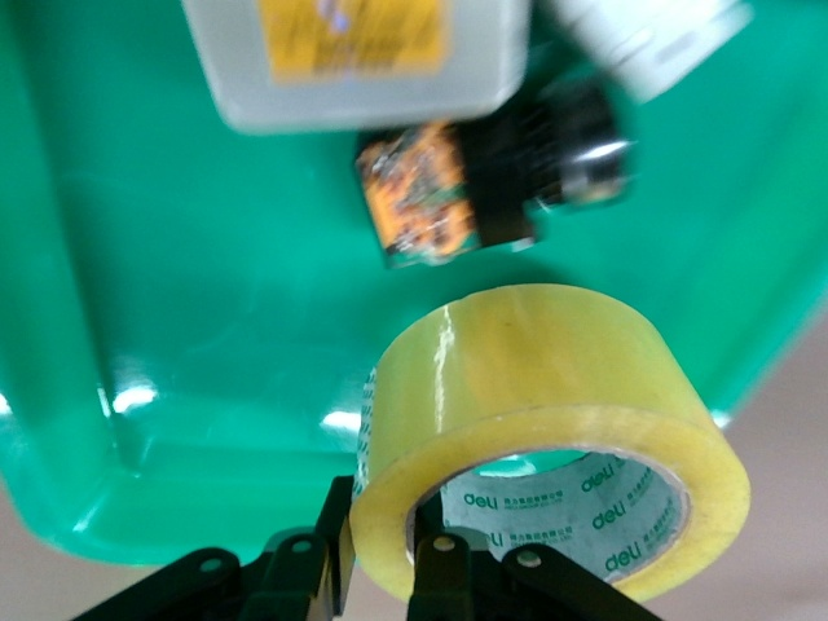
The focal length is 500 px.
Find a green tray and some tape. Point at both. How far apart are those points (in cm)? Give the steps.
Green tray: pixel (202, 304), depth ≈ 17.1 cm
Tape: pixel (512, 375), depth ≈ 11.8 cm
Gap across the image ≈ 9.8 cm
Depth gap = 17.1 - 11.8 = 5.3 cm
Distance = sqrt(gap across the image^2 + depth gap^2) = sqrt(9.8^2 + 5.3^2) = 11.1 cm
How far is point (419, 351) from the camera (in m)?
0.14
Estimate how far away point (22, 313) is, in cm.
14.7
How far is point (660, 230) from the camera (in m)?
0.17
